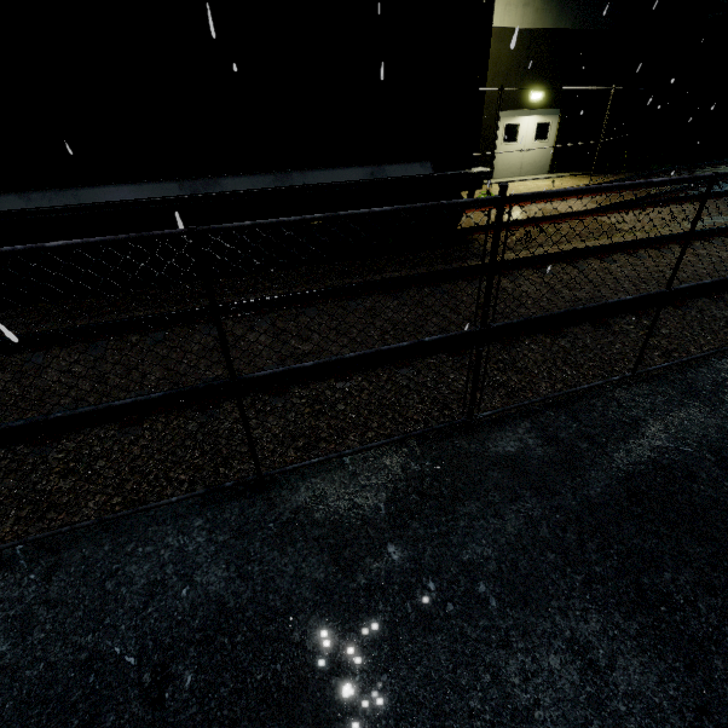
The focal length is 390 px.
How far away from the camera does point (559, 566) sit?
276 cm

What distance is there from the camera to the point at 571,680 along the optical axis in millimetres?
2342

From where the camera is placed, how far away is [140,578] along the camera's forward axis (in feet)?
9.05

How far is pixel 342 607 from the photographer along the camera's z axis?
254 cm

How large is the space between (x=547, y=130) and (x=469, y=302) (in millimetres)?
15144

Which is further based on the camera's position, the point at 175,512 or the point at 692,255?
the point at 692,255

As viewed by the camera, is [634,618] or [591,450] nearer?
[634,618]

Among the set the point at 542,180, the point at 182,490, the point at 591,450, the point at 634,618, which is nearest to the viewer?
the point at 634,618

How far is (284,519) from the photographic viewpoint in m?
3.08

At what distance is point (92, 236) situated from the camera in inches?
256

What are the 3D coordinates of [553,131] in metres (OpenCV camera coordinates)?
(8.14, -9.96, 16.59)

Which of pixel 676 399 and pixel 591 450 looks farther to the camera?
pixel 676 399

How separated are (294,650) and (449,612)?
1018 millimetres

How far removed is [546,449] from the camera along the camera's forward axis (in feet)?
11.7

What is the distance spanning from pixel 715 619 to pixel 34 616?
15.3ft

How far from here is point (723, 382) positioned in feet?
14.1

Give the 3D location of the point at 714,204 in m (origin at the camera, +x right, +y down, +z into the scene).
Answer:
(10.02, -4.53, 10.95)

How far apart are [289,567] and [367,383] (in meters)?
2.03

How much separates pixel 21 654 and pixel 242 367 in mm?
2953

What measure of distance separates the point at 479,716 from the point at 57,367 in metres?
5.60

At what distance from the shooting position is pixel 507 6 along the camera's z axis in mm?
13678

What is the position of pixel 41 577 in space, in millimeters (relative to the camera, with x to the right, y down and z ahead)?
(-2331, 1551, 2825)

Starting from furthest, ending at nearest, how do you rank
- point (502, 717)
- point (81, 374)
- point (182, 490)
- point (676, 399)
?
point (81, 374)
point (676, 399)
point (182, 490)
point (502, 717)
